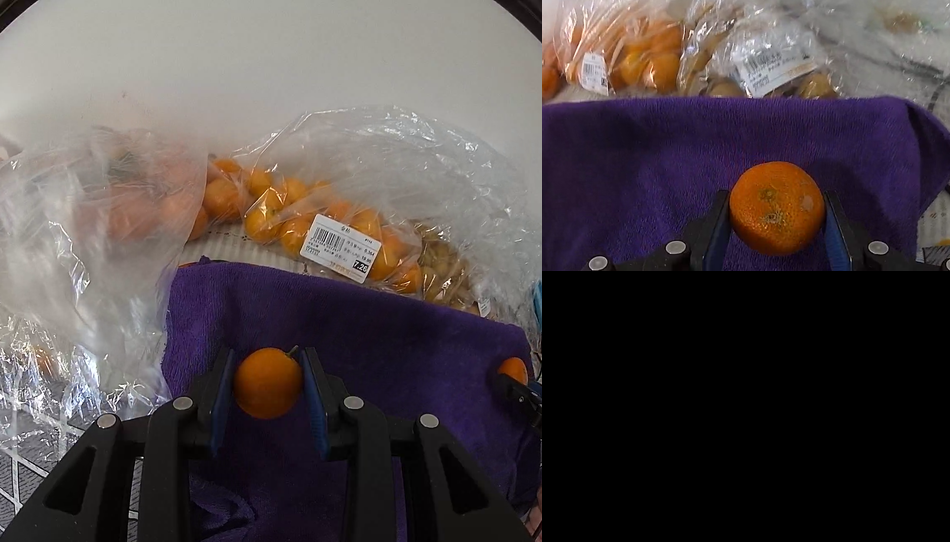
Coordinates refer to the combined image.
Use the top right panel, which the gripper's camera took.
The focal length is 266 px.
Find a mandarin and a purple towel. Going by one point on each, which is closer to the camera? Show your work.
Mandarin: pixel (777, 208), depth ≈ 9.4 cm
Purple towel: pixel (685, 148), depth ≈ 15.9 cm
Depths: 9.4 < 15.9
Closer to the camera: mandarin
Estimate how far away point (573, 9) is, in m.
0.199
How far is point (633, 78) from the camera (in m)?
0.198
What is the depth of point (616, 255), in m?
0.133
